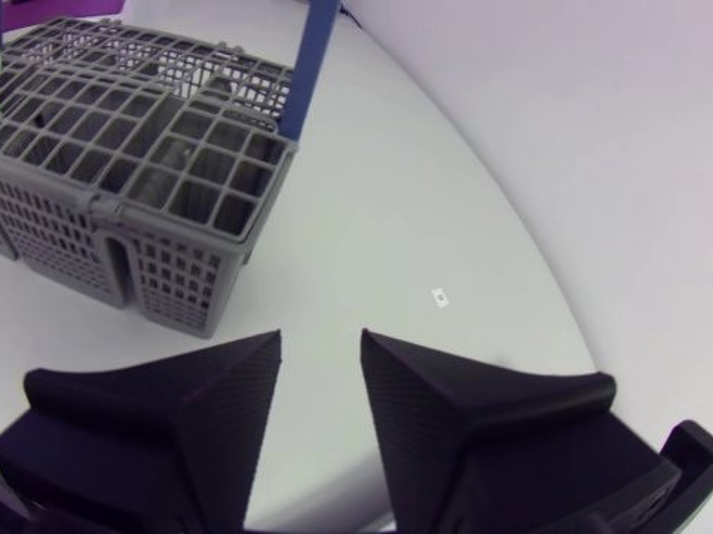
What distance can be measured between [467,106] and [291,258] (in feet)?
1.54

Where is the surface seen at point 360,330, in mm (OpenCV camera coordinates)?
(3, 49, 260)

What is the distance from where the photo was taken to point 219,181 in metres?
0.12

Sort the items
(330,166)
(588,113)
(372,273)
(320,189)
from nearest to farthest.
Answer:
1. (372,273)
2. (320,189)
3. (330,166)
4. (588,113)

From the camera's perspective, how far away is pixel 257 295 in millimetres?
234

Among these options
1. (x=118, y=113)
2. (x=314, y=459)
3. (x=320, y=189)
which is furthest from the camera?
(x=320, y=189)

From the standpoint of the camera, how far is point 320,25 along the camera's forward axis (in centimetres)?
10.3

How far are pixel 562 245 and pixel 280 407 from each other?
0.46m

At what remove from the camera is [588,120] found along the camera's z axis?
37.1 centimetres

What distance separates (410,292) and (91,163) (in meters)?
0.27

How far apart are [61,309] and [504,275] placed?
1.449 feet

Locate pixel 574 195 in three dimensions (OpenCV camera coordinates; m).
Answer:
(0.329, -0.102, 0.423)

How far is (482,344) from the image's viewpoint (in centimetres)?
31.5

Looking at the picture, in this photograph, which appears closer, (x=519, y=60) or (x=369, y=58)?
(x=519, y=60)

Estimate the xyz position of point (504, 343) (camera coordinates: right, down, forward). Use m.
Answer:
(0.159, 0.082, 0.331)

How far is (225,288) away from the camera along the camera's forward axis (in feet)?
0.46

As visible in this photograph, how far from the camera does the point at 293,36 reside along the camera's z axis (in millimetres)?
497

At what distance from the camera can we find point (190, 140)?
0.12 m

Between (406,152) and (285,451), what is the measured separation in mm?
378

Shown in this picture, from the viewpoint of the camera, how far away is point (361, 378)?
0.24m

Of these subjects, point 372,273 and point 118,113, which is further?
point 372,273

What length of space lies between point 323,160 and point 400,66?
1.504 ft

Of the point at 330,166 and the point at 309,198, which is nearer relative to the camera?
the point at 309,198
